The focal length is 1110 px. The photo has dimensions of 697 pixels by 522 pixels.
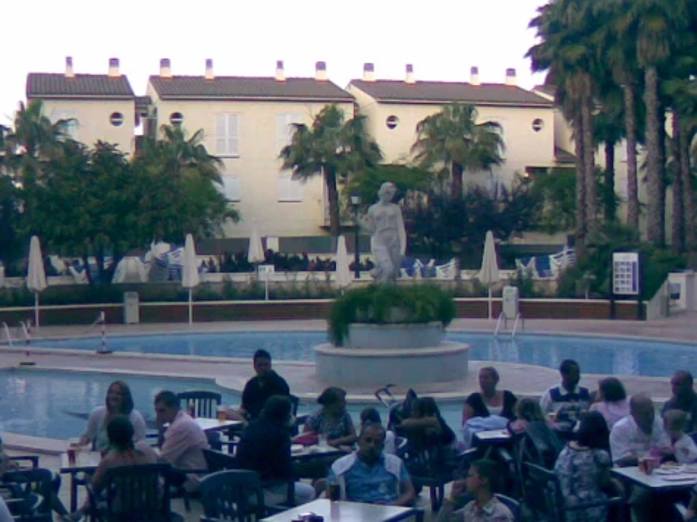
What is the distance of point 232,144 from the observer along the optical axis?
5845 cm

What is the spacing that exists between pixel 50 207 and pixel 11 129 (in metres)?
21.7

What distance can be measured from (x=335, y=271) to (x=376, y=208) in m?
22.3

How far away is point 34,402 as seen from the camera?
19.5 metres

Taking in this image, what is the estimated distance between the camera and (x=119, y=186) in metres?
36.0

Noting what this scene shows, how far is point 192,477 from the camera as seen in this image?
368 inches

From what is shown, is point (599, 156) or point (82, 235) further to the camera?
point (599, 156)

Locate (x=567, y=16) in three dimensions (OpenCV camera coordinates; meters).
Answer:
(8.35, -9.32, 42.87)

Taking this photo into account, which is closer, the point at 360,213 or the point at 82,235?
the point at 82,235

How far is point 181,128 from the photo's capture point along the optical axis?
5686 centimetres

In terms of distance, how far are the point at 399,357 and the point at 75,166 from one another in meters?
21.0

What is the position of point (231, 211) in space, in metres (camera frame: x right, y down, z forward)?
(-5.94, -2.48, 56.41)

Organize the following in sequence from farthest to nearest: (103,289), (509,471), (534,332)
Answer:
(103,289) > (534,332) > (509,471)

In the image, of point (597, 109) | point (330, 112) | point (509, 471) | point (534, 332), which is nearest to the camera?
point (509, 471)

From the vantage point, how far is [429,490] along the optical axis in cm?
1077

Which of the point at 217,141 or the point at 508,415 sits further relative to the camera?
the point at 217,141

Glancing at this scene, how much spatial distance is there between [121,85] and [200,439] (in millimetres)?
52819

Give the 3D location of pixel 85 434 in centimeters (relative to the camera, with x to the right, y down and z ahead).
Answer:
(-241, 159, 1014)

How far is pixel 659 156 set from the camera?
136 feet

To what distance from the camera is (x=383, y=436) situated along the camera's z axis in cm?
786

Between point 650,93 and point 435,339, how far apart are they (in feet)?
82.2

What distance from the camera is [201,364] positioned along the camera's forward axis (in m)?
23.1

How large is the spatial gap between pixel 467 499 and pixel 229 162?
5169 centimetres
